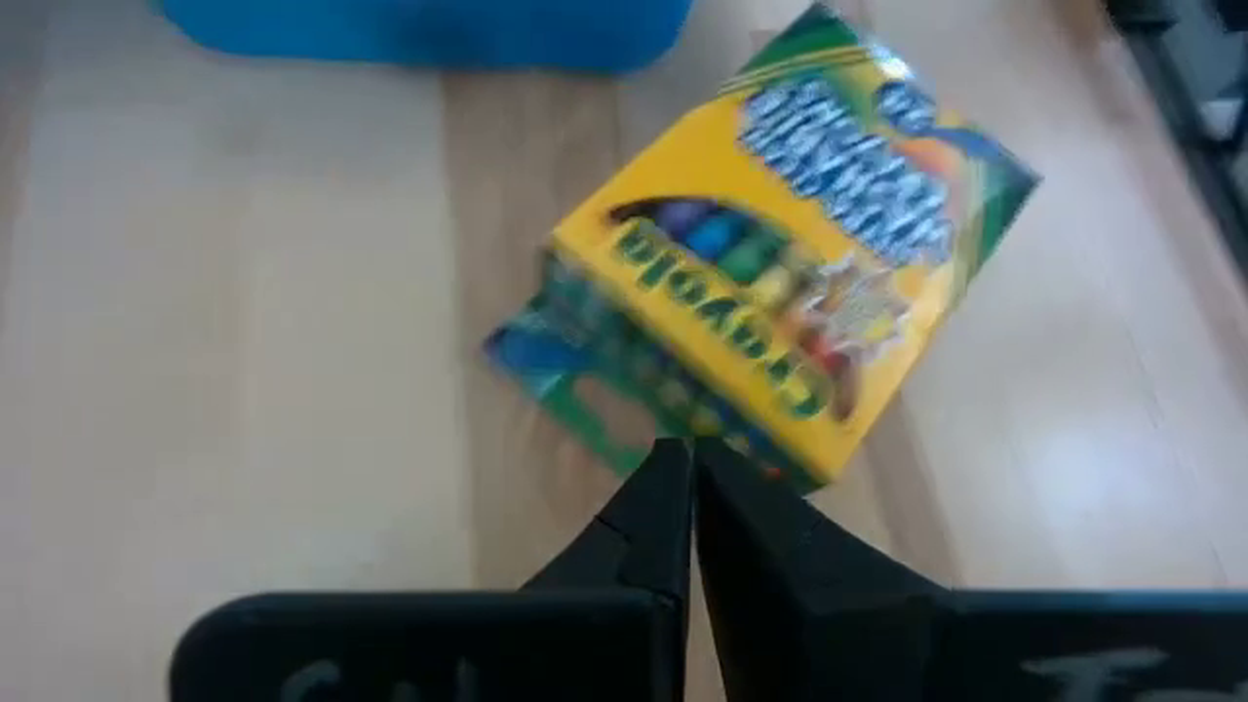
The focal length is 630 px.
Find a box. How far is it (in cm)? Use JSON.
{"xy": [765, 264], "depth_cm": 12.5}
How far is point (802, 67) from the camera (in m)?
0.14
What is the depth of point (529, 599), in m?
0.04
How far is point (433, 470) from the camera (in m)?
0.13
